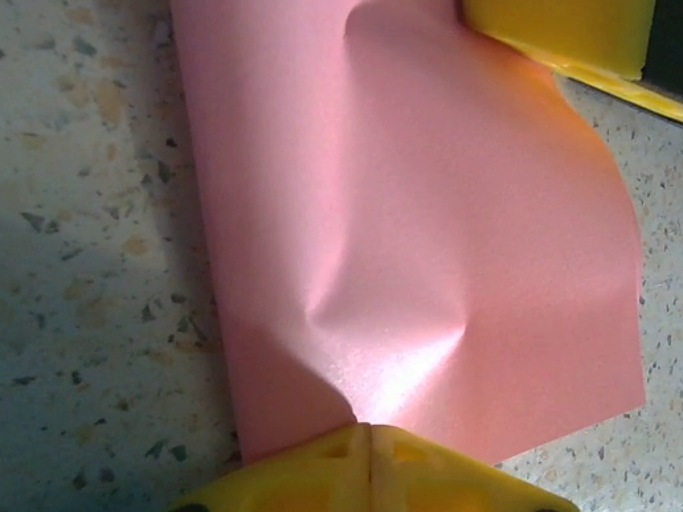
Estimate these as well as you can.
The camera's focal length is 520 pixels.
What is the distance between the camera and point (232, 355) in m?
0.081
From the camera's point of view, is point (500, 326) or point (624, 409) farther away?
point (624, 409)
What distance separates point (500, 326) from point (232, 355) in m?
0.060
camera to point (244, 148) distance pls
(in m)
0.079
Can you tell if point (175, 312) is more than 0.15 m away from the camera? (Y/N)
N
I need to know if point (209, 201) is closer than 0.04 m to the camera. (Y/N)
N
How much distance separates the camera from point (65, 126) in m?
0.069
